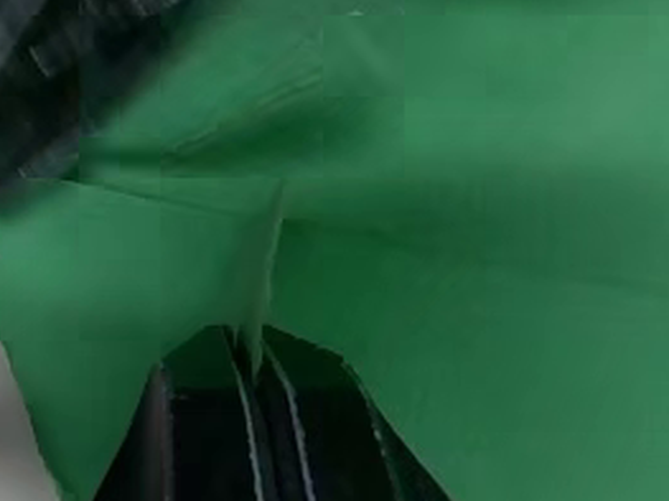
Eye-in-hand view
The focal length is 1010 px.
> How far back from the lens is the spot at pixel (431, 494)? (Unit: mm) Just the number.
73
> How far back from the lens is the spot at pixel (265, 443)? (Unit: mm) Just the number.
74
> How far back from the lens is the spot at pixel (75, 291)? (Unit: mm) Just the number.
108
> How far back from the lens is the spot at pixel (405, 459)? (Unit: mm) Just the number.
75
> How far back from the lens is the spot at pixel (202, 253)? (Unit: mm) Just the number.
107
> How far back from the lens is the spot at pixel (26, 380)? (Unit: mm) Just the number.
110
